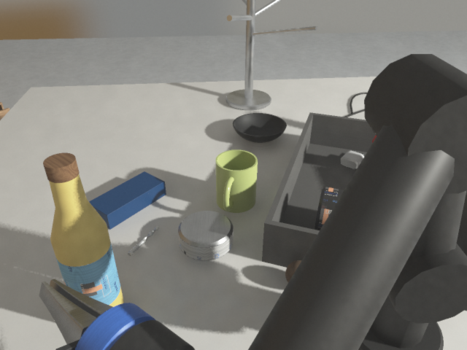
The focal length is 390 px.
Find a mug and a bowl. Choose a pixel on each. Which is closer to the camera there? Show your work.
Mug: at (236, 180), depth: about 64.9 cm
Bowl: at (259, 127), depth: about 95.7 cm
Compare the depths: 64.9 < 95.7
Closer to the camera: mug
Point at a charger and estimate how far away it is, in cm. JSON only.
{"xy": [352, 160], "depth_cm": 79.5}
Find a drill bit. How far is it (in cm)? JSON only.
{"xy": [142, 241], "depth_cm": 61.5}
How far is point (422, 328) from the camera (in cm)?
41.7
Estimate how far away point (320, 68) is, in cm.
375.2
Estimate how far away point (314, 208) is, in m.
0.69
